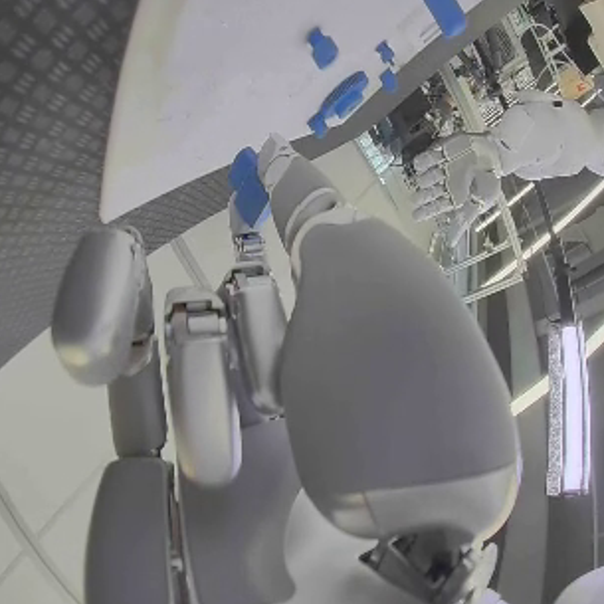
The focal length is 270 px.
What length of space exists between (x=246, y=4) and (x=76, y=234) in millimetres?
157

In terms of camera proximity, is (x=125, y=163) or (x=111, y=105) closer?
(x=111, y=105)

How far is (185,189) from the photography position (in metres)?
0.22

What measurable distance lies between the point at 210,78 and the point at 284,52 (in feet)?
0.14

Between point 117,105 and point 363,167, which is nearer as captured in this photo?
point 117,105

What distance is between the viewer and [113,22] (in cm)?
5.6

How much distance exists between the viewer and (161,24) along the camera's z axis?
0.197 ft

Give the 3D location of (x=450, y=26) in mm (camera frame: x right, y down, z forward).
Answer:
(78, -114, 96)

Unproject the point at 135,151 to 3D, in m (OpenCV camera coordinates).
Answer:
(-0.089, -0.061, 0.117)

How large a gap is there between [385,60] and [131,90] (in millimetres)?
224

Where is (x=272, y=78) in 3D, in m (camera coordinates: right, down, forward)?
(-0.019, -0.106, 0.137)

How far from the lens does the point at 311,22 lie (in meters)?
0.10

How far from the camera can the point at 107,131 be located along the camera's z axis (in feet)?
0.32

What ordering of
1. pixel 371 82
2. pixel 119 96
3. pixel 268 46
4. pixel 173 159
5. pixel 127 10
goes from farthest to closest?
pixel 371 82, pixel 173 159, pixel 268 46, pixel 119 96, pixel 127 10

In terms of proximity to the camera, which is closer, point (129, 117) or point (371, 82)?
point (129, 117)

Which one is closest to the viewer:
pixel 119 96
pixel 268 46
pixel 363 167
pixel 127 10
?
pixel 127 10

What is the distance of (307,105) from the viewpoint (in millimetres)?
232

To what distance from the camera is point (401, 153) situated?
1746 mm

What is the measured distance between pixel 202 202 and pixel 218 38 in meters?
0.22

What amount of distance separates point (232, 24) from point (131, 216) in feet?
0.52

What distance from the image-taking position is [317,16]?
3.86 inches

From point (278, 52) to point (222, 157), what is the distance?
110 mm

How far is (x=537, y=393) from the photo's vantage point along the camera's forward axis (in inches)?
48.62
